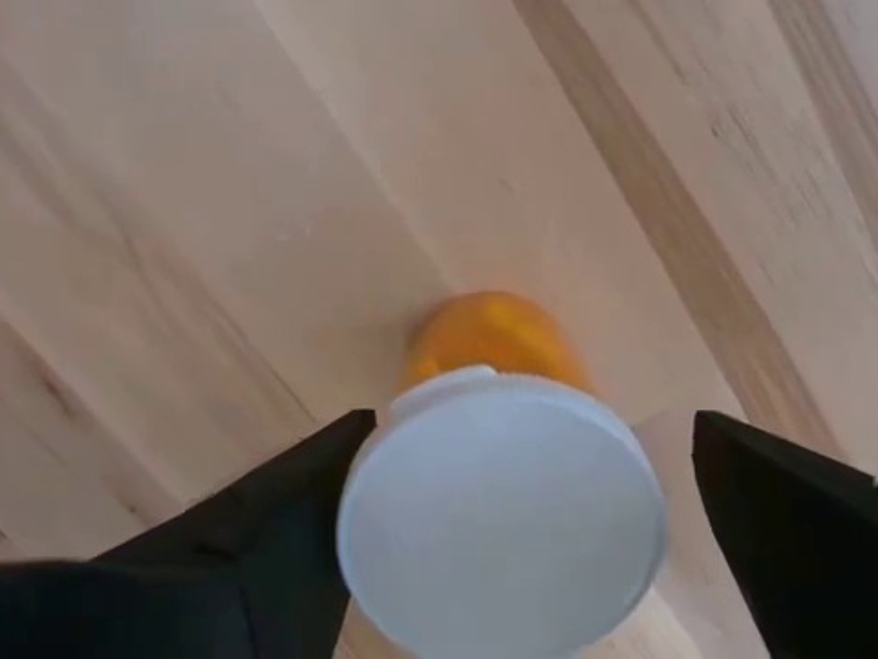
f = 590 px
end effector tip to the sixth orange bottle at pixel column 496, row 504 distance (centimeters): 3.5
